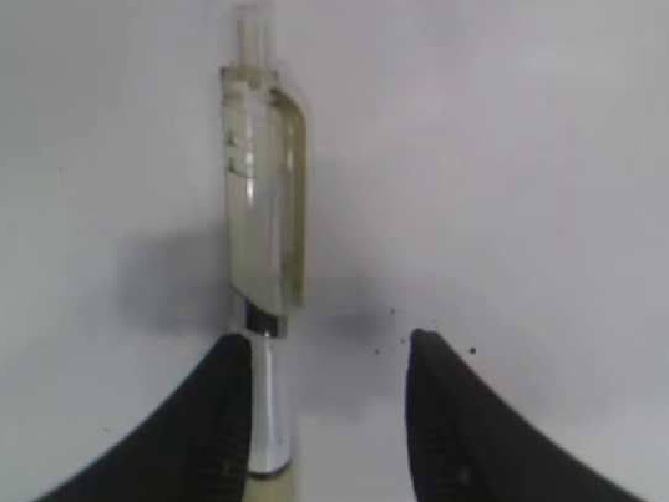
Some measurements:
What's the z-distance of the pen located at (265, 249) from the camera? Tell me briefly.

119 mm, roughly.

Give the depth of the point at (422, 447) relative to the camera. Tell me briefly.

Roughly 107 mm from the viewpoint.

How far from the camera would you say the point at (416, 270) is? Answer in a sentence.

Its depth is about 127 mm.

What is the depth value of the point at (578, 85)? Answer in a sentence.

That's 114 mm.

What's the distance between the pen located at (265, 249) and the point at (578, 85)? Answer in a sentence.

They're about 66 mm apart.

